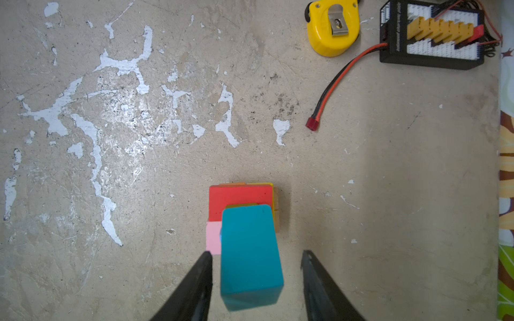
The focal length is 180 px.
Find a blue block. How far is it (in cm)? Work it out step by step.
Position in the image: (252, 279)
Endpoints: (221, 261), (278, 253)
Size in pixels = √((278 − 221)² + (261 − 253)²) = 58 px
Actual size ≈ 2.9 cm
Distance from the camera = focal length × actual size ÷ size in pixels = 180 × 2.9 ÷ 58 = 9.0 cm
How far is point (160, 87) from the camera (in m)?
0.204
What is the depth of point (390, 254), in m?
0.239
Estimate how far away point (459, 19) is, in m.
0.231
